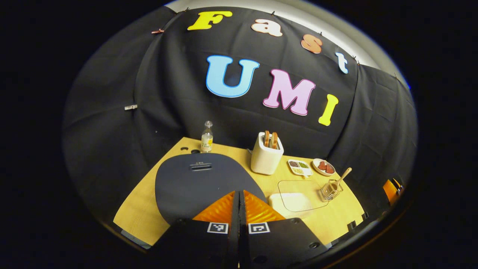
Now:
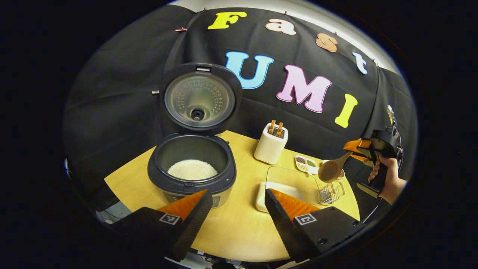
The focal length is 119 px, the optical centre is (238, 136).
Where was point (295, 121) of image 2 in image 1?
[282, 126]
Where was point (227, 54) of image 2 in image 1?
[209, 59]
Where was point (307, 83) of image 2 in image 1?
[293, 87]
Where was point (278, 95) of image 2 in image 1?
[265, 101]
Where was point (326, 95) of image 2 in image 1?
[310, 97]
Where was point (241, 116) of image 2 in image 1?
[227, 126]
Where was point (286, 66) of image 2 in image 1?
[272, 71]
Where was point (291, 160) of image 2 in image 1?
[286, 166]
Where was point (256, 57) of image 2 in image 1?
[241, 62]
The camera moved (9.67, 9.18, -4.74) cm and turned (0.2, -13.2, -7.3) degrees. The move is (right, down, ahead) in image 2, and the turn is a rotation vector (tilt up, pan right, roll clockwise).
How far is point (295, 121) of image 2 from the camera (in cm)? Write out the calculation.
In image 1: (282, 126)
Lens distortion: too large to triangulate
Depth ≈ 75.9 cm
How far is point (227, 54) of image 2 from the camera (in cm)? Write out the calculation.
In image 1: (209, 59)
Lens distortion: too large to triangulate
Depth ≈ 67.3 cm
